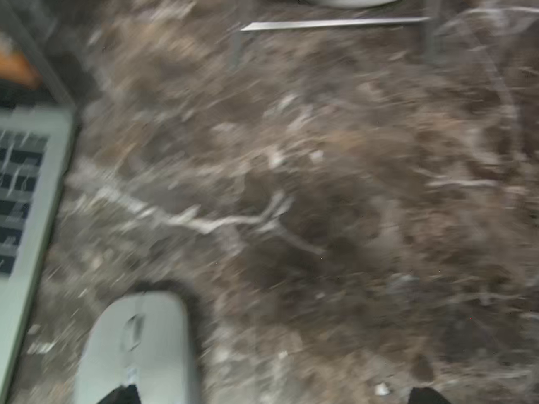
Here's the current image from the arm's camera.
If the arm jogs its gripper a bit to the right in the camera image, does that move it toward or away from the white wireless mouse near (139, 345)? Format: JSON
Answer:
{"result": "away from"}
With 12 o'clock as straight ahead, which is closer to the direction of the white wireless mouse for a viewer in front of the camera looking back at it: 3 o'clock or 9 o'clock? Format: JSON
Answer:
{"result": "3 o'clock"}
